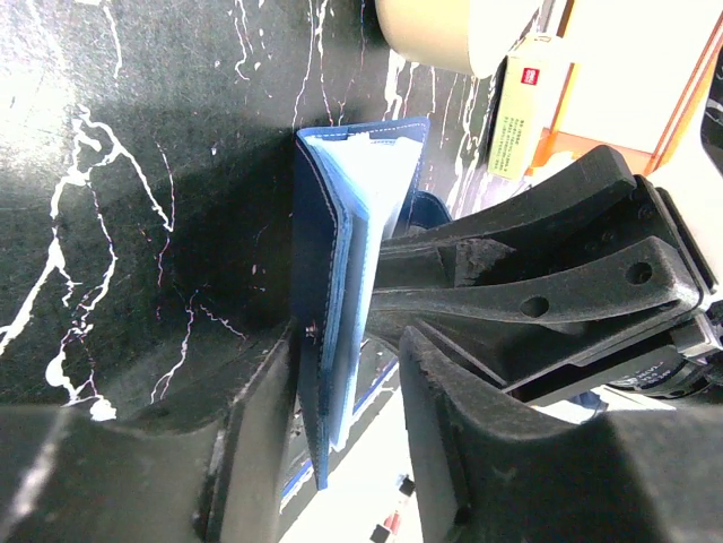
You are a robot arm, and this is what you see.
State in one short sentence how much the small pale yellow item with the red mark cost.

I can't tell from the photo how much it cost.

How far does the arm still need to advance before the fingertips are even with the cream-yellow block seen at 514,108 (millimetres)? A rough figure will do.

272

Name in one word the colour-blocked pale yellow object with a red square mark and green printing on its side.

Box

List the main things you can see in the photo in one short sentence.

A stitched blue folding item with white inside, black gripper parts, a cream rounded object, a small pale yellow box and an orange and white item are on or above a dark veined surface.

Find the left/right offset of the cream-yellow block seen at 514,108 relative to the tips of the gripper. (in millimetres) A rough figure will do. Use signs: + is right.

138

